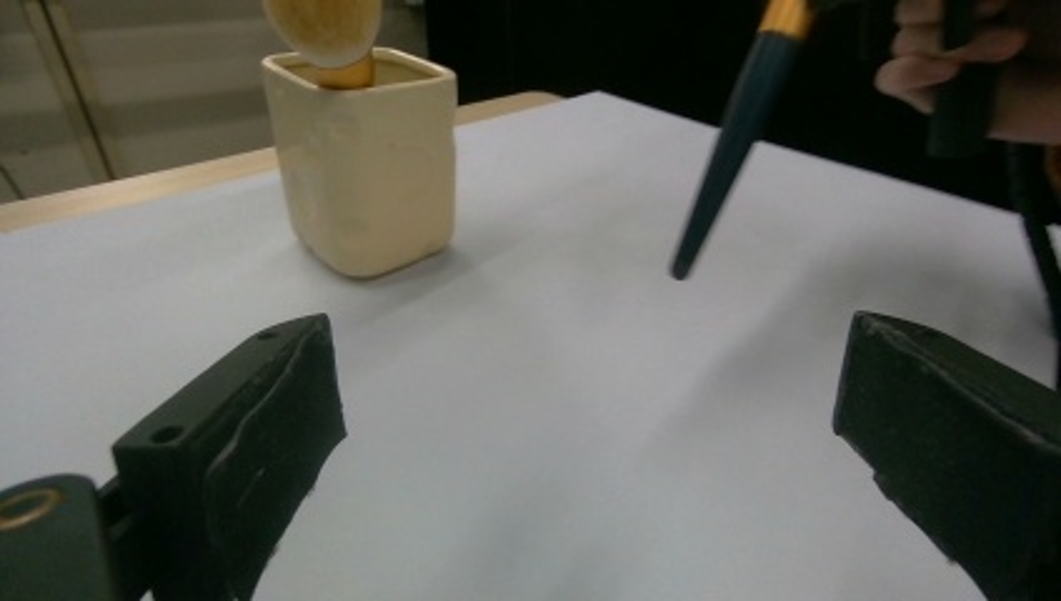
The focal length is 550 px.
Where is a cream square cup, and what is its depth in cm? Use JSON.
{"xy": [361, 161], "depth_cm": 26.9}
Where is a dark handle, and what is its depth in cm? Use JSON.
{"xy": [731, 138], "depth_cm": 20.7}
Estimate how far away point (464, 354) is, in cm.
27.3
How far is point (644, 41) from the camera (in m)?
1.10
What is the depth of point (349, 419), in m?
0.23
